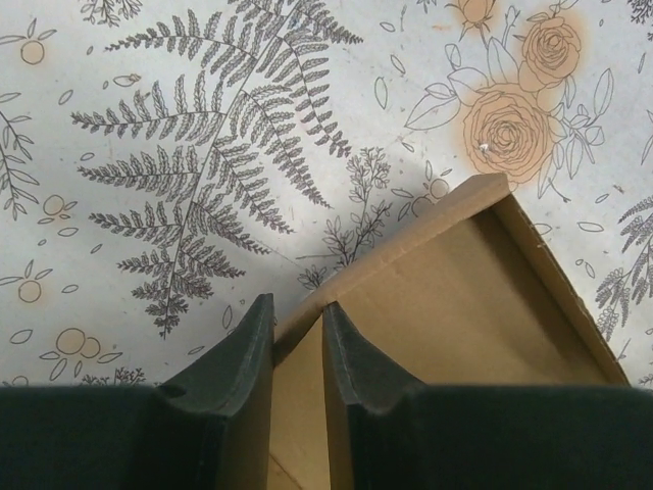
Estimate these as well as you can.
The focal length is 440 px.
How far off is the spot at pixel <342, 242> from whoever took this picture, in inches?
~7.1 inches

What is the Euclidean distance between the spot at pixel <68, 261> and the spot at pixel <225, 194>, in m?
~0.065 meters

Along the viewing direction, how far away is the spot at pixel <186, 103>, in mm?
~166 millimeters

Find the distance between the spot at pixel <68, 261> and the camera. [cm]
~16.2 centimeters

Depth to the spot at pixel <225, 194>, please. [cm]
~17.1 centimeters

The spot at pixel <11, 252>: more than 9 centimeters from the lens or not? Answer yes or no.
yes

